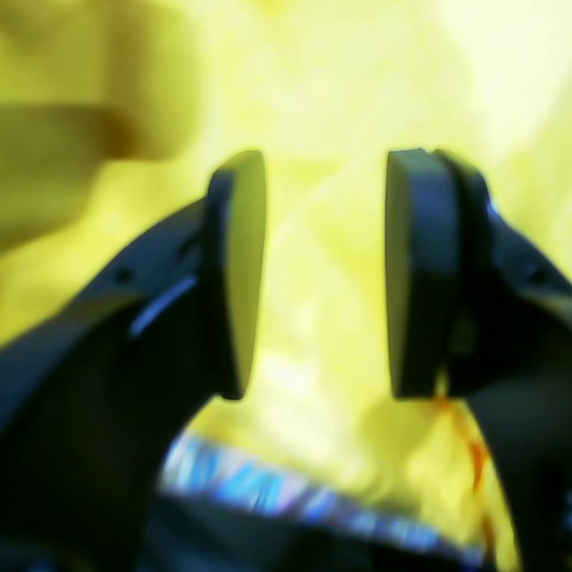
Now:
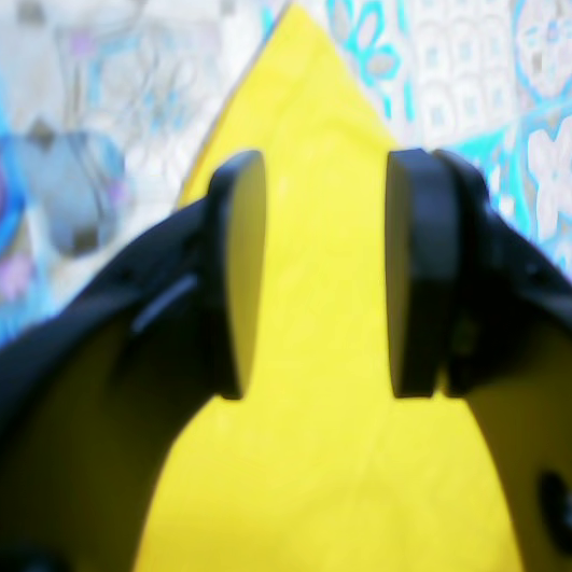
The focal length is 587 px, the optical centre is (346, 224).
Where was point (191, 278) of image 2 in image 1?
on the gripper
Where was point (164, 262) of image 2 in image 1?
on the gripper
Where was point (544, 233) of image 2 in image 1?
out of view
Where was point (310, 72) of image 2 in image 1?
out of view
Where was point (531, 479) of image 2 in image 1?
on the gripper
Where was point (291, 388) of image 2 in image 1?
out of view
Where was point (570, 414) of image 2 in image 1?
on the gripper
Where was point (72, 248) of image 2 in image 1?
out of view
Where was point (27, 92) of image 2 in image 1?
out of view
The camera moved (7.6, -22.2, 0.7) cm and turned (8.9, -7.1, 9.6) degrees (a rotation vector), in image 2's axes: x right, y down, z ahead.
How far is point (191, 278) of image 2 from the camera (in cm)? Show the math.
In image 1: it moves with the camera, so can't triangulate
Estimated depth ≈ 8.6 cm
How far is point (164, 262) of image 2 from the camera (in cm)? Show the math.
In image 1: it moves with the camera, so can't triangulate
Estimated depth ≈ 8.8 cm
